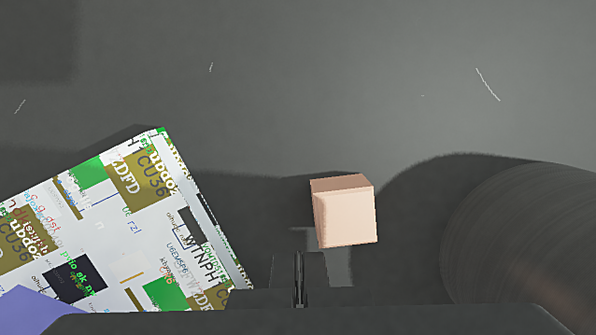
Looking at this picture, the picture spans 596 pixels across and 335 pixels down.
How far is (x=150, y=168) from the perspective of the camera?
0.14 m

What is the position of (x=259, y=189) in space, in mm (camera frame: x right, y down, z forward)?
(-18, 11, 158)

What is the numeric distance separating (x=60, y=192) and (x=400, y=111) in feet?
0.49

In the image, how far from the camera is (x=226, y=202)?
159mm

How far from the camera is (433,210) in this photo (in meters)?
0.16

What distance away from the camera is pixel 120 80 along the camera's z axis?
14.6 centimetres

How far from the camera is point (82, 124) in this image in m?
0.15

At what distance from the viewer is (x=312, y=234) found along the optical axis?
0.16 metres

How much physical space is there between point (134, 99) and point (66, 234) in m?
0.06

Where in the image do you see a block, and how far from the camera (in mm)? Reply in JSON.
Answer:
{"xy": [344, 210], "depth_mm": 135}

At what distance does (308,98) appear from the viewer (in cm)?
14.9

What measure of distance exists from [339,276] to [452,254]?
5.5 centimetres

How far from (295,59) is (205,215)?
82 millimetres

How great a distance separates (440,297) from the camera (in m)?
0.17

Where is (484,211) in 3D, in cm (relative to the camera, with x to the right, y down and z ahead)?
(8.1, 1.9, 14.5)
